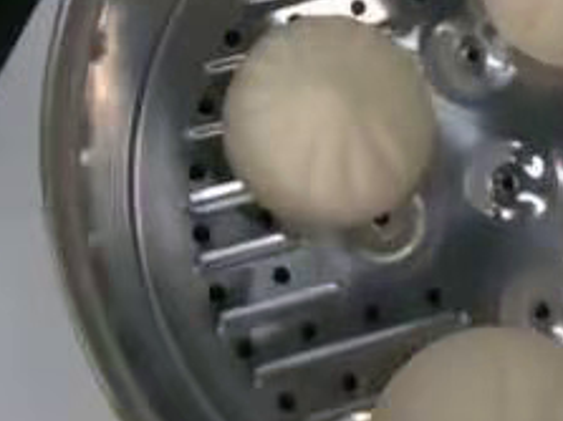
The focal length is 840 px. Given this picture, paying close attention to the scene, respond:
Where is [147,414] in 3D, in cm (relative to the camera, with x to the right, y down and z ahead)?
(-3.6, 5.6, 24.1)

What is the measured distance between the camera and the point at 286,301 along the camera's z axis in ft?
1.006

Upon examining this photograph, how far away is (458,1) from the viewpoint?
316mm

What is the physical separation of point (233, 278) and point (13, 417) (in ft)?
0.745

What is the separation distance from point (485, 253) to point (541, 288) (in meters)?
0.024

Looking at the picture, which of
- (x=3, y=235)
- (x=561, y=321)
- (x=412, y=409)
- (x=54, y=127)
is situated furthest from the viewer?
(x=3, y=235)

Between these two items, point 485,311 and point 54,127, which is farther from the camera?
point 485,311

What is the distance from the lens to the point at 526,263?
0.297 m

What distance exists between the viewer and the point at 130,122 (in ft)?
0.996

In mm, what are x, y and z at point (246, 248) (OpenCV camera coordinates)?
(-11, 14, 312)

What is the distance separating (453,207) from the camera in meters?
0.303

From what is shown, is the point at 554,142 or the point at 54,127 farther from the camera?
the point at 554,142

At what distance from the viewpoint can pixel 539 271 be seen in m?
0.296

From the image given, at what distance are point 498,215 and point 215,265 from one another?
10.3 centimetres

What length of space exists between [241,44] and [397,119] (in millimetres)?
81

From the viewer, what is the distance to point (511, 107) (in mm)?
304

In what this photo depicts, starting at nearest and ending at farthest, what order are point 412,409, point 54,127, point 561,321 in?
point 412,409
point 54,127
point 561,321

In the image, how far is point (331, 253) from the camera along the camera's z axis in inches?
12.07

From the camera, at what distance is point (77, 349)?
0.482 m

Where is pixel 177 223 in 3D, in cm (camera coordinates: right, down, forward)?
(-3.5, 0.5, 31.3)

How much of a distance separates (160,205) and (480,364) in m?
0.135
